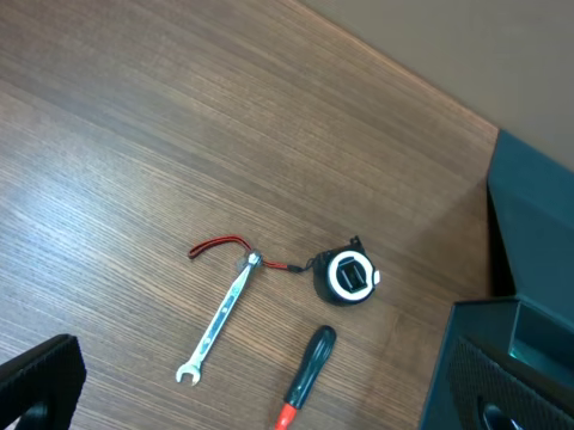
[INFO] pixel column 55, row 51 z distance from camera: 369 mm
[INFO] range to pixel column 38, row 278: 313 mm
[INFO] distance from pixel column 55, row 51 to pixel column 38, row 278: 222 mm
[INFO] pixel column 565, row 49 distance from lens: 405 mm
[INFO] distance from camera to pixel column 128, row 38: 395 mm
